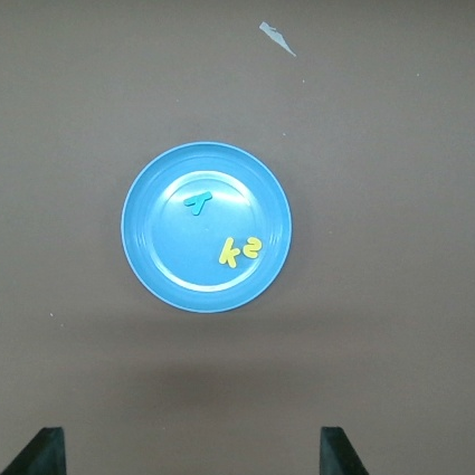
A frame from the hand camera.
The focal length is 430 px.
Determine the left-right offset of the blue plate at [184, 269] from the fingertips. Give it in cm. Leave out the unit. Count left as positive.
Answer: 3.5
What is the distance between the camera and the blue plate at [184, 269]? Give it in cm. Leave out the unit.
Answer: 52.6
Looking at the wrist feed, should the fingers be moved up or down to point at the blue plate at [184, 269]?
Answer: up
